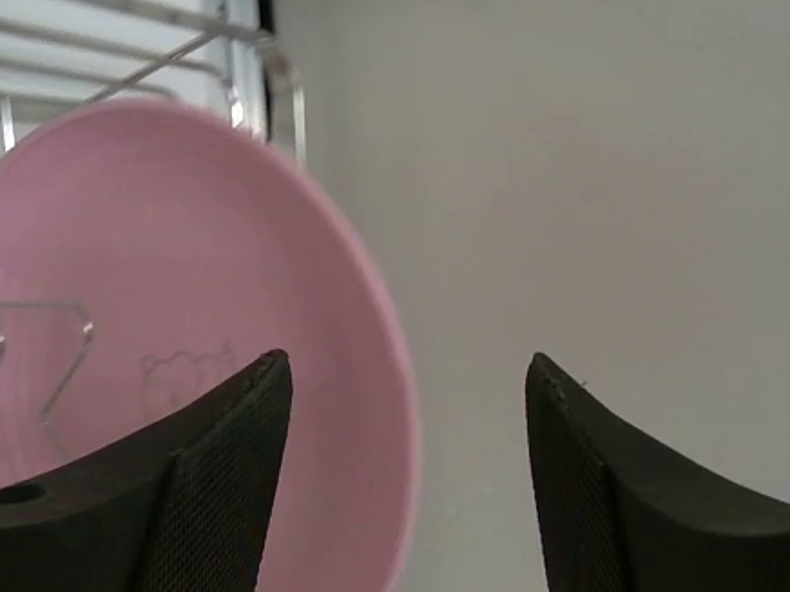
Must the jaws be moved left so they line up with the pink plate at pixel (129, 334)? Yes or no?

Yes

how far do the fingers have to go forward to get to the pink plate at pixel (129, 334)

57 mm

